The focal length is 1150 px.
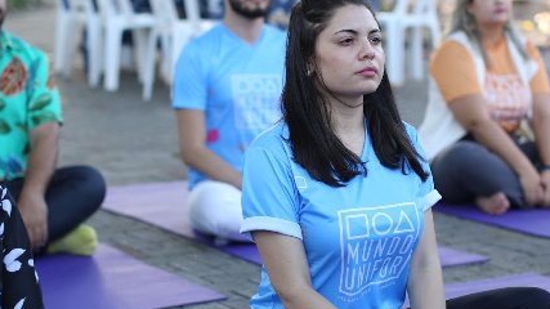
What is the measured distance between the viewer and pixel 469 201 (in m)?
6.33

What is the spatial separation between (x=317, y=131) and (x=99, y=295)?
1.89m

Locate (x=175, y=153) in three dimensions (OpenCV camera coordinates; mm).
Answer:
(-664, -4, 7728)

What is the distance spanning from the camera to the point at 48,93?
491cm

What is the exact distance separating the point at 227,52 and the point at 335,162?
8.10ft

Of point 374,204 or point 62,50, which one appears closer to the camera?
point 374,204

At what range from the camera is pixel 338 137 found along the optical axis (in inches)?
116

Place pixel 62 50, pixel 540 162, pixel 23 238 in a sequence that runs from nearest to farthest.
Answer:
pixel 23 238, pixel 540 162, pixel 62 50

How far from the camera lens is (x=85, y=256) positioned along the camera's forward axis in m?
5.13

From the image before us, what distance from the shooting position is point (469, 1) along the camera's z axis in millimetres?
5959

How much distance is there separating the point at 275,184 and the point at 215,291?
5.87 ft

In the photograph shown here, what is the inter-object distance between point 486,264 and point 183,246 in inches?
55.5

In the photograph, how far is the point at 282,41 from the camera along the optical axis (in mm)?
5387

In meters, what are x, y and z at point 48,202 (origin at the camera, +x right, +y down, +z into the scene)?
(-0.98, 0.21, 4.99)

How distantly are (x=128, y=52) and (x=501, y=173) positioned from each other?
6.69 m

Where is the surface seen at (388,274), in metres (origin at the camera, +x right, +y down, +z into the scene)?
(0.30, 0.32, 3.02)

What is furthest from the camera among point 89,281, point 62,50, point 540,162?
point 62,50

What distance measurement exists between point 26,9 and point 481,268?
1429 cm

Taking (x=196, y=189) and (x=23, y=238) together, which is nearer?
(x=23, y=238)

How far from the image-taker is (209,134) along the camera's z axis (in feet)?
17.7

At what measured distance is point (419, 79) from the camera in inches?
434

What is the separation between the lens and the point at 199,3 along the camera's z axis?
10075mm

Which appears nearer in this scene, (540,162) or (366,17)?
(366,17)
